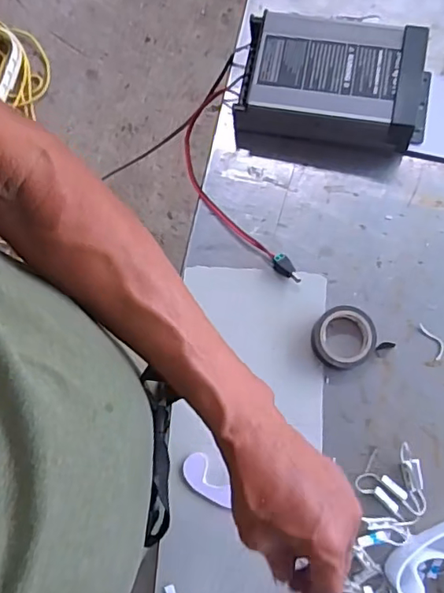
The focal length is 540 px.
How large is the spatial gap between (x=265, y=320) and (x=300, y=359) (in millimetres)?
50

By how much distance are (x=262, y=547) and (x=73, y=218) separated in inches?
9.59

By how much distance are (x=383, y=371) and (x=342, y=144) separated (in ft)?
0.757

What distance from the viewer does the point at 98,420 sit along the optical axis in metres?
0.297

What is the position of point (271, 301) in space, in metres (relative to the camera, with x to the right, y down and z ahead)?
(0.048, 0.005, 0.516)

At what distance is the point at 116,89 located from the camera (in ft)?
4.822

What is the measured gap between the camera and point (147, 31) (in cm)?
151.2

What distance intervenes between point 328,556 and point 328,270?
27.3cm

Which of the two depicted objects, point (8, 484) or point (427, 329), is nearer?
point (8, 484)

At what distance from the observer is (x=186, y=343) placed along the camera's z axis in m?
0.342

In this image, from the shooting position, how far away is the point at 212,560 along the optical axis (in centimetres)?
46.6

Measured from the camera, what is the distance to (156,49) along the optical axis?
4.894ft

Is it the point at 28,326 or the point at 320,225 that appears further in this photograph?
the point at 320,225

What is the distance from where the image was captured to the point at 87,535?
0.278m

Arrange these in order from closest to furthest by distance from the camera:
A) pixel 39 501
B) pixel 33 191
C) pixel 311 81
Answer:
pixel 39 501, pixel 33 191, pixel 311 81

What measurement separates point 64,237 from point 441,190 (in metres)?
0.381

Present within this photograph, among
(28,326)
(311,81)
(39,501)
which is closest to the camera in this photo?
(39,501)

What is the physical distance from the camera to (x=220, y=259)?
53.3 centimetres

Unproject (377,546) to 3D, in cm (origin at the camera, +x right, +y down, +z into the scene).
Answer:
(13.7, 22.0, 46.0)

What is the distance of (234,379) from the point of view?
35.1cm

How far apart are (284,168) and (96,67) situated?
111.9cm

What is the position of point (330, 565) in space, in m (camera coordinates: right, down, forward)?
(0.068, 0.169, 0.331)

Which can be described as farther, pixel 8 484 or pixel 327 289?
pixel 327 289
